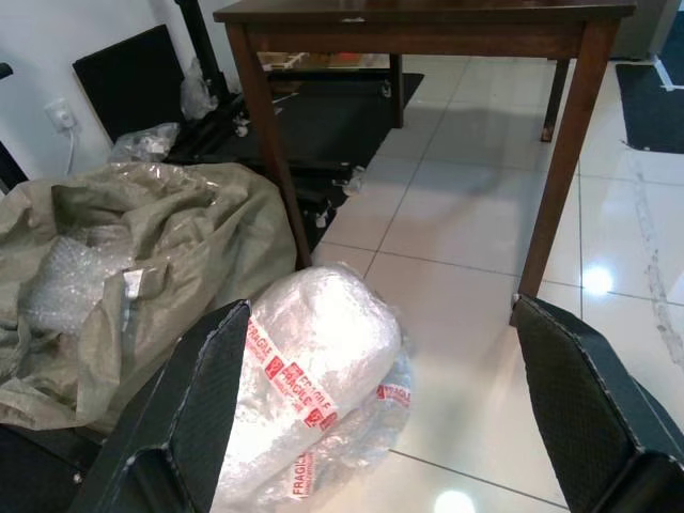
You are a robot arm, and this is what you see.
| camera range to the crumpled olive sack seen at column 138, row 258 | 76 cm |
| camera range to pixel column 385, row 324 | 74 cm |
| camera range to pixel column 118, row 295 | 66 cm |
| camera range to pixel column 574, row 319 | 10 cm |
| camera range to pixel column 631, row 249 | 117 cm |
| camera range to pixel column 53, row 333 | 71 cm |
